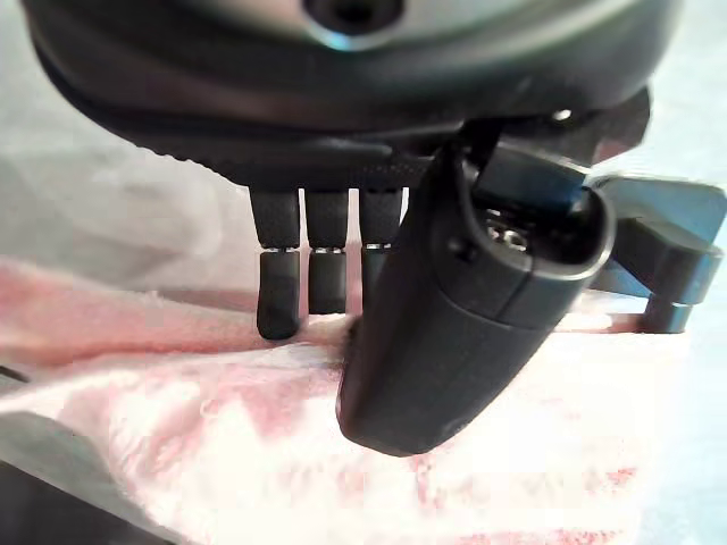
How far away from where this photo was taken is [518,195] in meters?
0.06

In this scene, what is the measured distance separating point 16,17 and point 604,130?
1.206ft

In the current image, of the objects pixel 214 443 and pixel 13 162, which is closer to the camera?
pixel 214 443

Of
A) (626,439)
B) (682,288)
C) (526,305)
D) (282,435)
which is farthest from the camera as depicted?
(282,435)

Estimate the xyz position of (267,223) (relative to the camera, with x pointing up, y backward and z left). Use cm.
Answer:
(2.4, -13.2, 3.7)

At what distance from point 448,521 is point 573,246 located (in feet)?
0.56

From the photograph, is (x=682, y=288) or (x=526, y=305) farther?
(x=682, y=288)

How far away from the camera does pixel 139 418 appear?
0.552ft

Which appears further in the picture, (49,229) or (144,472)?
(49,229)

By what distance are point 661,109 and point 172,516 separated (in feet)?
1.05

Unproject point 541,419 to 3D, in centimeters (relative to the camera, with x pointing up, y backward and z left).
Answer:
(-5.8, -14.5, -7.6)

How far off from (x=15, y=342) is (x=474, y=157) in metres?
0.22

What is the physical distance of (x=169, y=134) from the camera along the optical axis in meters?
0.06

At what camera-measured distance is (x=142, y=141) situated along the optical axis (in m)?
0.07

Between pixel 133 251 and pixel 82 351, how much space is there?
122 mm

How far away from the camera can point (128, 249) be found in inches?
10.64

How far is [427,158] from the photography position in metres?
0.06

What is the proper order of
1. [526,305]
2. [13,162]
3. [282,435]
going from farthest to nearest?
[13,162], [282,435], [526,305]

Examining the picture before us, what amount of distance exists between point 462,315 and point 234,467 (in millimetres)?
172

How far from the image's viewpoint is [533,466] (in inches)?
6.05

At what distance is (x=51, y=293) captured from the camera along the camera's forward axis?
0.17 metres

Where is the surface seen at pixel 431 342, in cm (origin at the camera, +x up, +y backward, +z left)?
(-1.2, -6.8, -1.4)

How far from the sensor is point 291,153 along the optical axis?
0.200 feet
